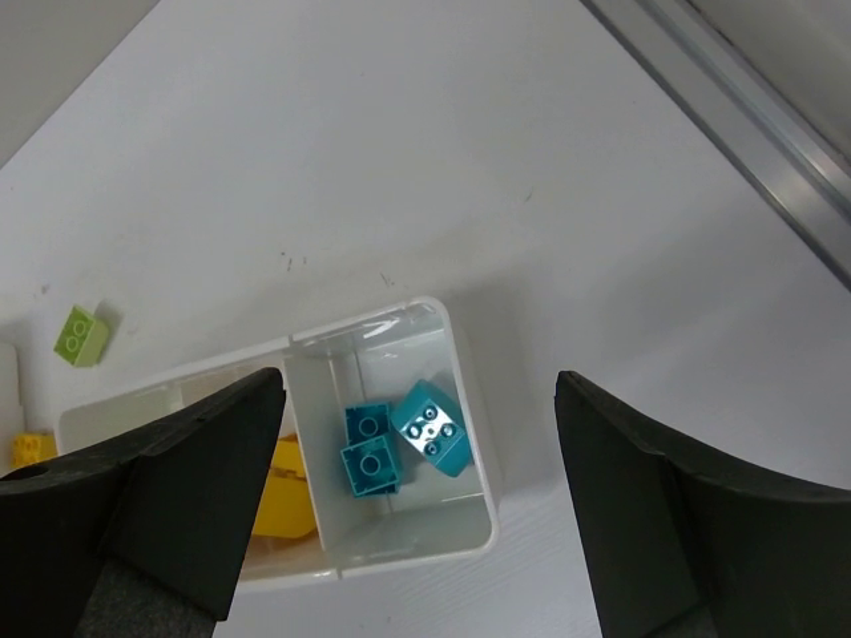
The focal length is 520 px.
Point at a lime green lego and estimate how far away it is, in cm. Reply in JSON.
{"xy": [84, 335], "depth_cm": 46.2}
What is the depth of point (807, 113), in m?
0.332
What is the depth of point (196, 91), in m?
0.465
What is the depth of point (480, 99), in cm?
38.6
